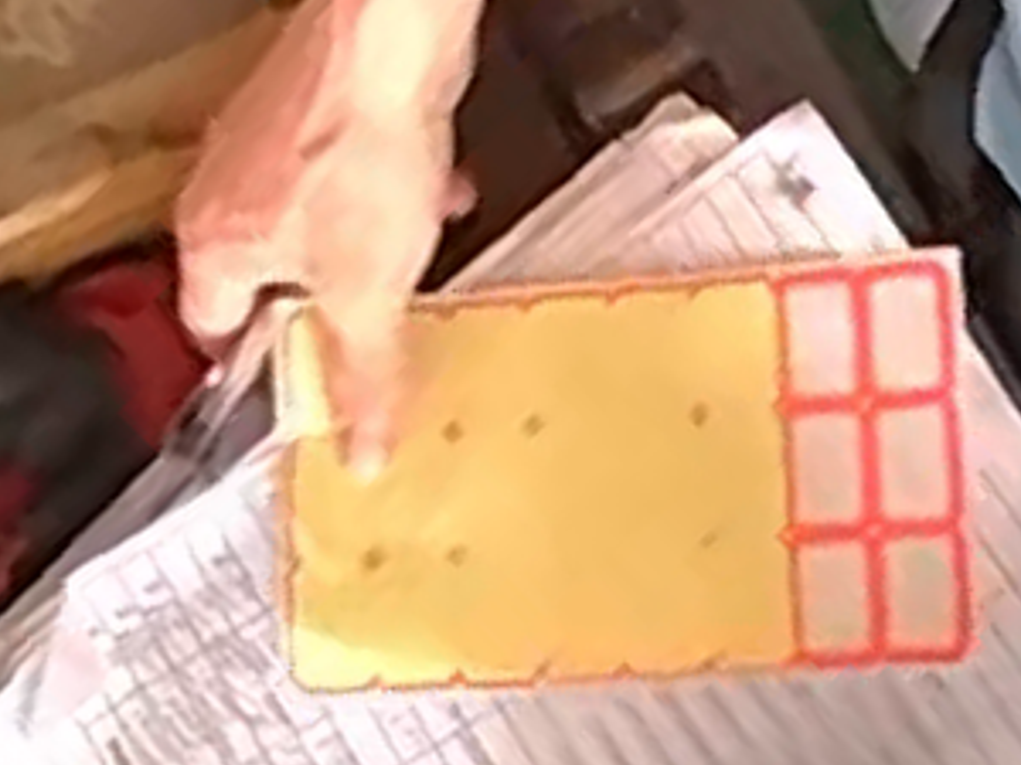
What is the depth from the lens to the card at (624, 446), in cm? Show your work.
Edge pixels: (282, 494), (965, 455)
Real size parallel to the image plane ≈ 19.5 cm
Size in the image = √((965 - 282)² + (494 - 455)²) = 684 px
Focal length ≈ 2090 px
Depth = focal length · real size / size in the image = 2090 · 19.5 / 684 = 59.6 cm
